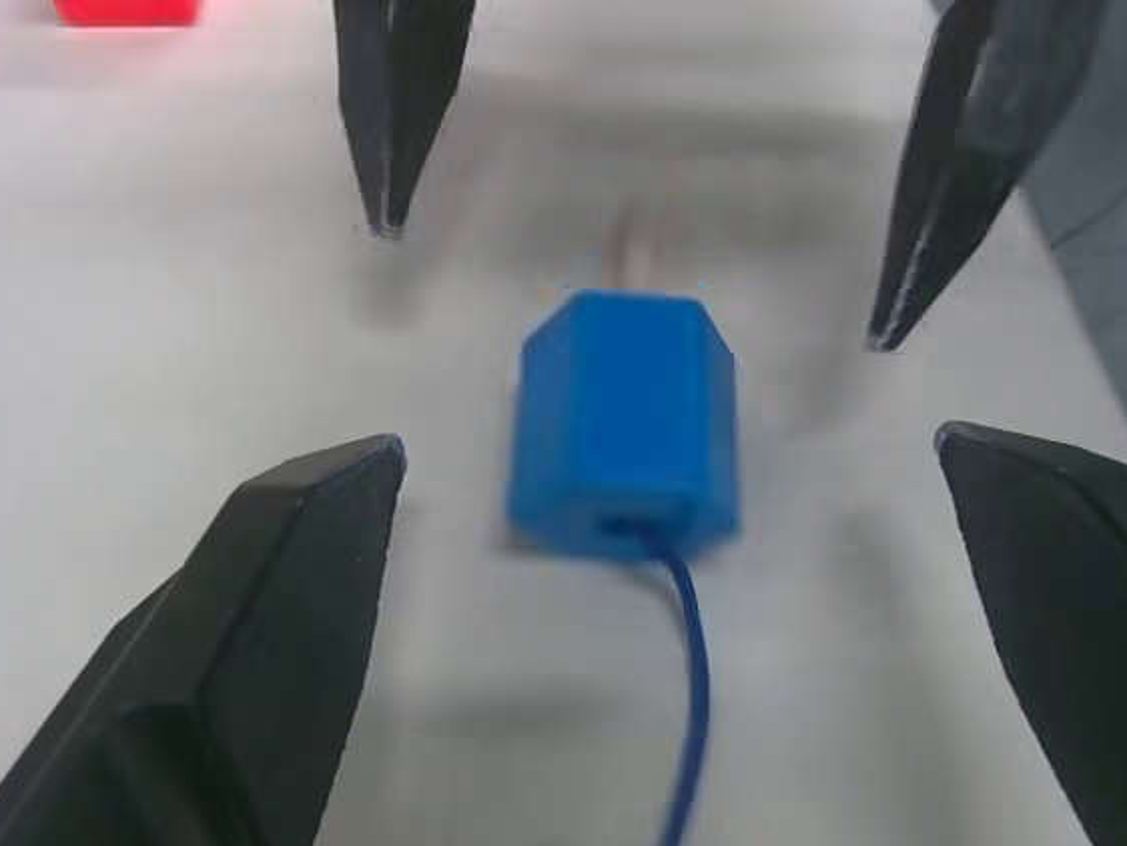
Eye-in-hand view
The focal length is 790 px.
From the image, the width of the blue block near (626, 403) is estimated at 3.2 centimeters.
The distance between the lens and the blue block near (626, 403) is 10.4 centimeters.
